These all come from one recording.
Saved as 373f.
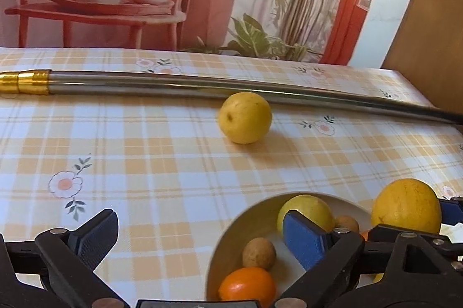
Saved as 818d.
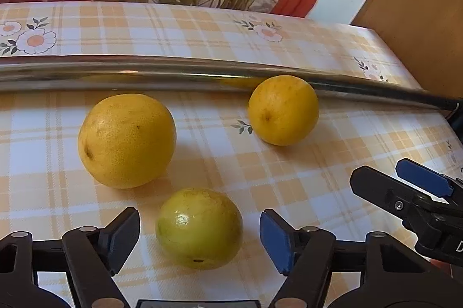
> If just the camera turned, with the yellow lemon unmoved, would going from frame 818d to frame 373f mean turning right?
no
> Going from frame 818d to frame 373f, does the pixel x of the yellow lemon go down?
no
